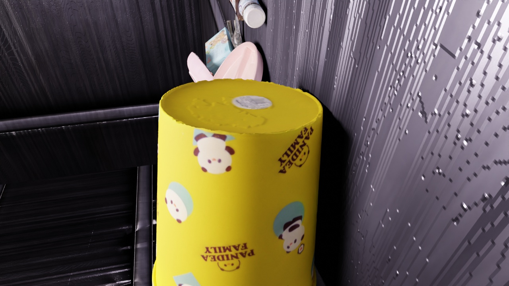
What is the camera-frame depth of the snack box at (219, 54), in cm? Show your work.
Edge pixels: (229, 32), (206, 64)
True span across the line of sight ≈ 10.3 cm
Apparent span = sqrt((229 - 206)^2 + (64 - 32)^2) = 39 px
Focal length ≈ 360 px
Depth = focal length * true span / apparent span = 360 * 10.3 / 39 = 95.1 cm
